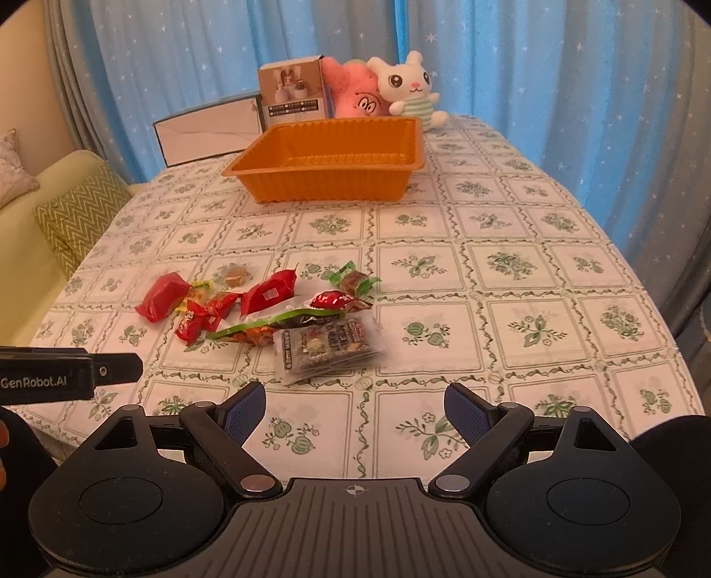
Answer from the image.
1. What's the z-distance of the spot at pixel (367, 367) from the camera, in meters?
0.259 m.
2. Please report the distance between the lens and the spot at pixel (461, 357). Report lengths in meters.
0.255 m.
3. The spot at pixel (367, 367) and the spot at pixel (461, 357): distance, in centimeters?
7.5 cm.
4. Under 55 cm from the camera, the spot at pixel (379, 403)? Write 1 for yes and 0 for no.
1
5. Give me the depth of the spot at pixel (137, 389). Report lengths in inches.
10.2 in.
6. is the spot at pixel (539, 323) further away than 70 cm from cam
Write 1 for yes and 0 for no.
0
